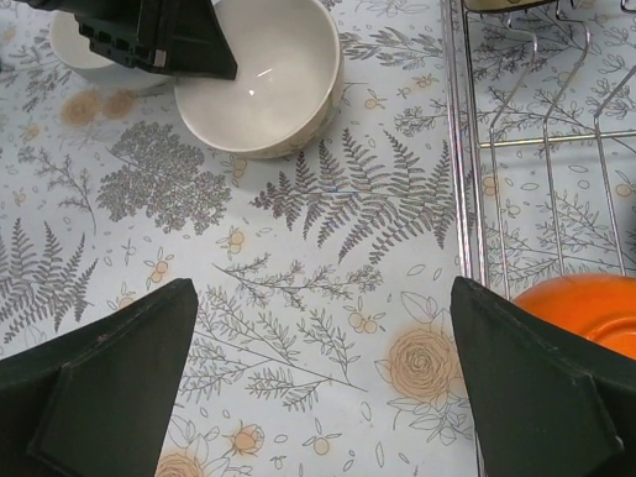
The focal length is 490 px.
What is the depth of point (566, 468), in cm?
7.7
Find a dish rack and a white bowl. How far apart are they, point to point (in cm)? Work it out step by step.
Dish rack: at (579, 92), depth ≈ 32.3 cm
White bowl: at (99, 71), depth ≈ 35.8 cm
Gap across the image ≈ 33.9 cm
Depth gap = 35.8 − 32.3 = 3.5 cm
Distance = √(gap across the image² + depth gap²) = √(33.9² + 3.5²) = 34.1 cm
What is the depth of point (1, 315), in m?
0.374
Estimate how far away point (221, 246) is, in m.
0.348
